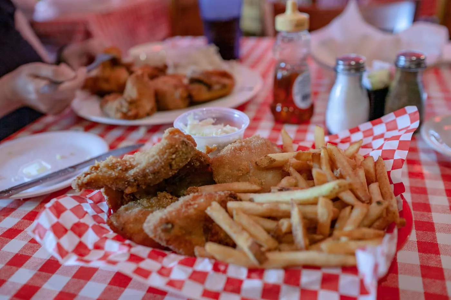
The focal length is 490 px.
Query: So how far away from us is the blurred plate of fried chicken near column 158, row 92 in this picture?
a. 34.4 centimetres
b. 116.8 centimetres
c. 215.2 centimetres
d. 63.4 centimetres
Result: d. 63.4 centimetres
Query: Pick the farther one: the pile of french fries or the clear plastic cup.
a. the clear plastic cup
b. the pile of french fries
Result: a. the clear plastic cup
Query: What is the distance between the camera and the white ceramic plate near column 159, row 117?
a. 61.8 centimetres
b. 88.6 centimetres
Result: a. 61.8 centimetres
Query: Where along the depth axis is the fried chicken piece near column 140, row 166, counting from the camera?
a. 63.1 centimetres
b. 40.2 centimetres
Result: b. 40.2 centimetres
